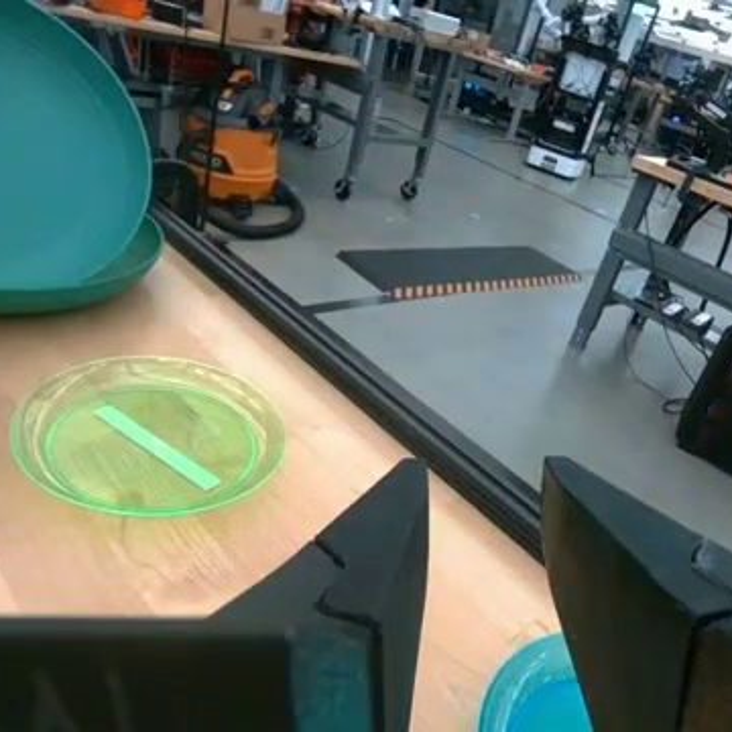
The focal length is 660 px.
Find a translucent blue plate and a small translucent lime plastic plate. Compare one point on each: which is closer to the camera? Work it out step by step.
Translucent blue plate: pixel (533, 702), depth ≈ 31.4 cm
Small translucent lime plastic plate: pixel (145, 436), depth ≈ 40.7 cm
Compare the depths: 31.4 < 40.7
Closer: translucent blue plate
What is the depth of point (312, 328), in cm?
55.3
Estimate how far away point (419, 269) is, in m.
3.225
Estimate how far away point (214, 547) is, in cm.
34.8
